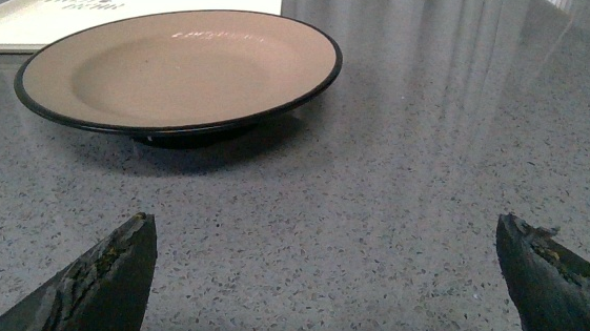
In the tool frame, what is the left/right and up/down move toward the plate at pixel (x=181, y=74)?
left by 9.4 centimetres; down by 6.4 centimetres
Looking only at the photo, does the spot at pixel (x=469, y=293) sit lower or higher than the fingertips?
lower
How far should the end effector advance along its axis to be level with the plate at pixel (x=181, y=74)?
25.2 centimetres
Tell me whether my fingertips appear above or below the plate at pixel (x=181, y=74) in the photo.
below
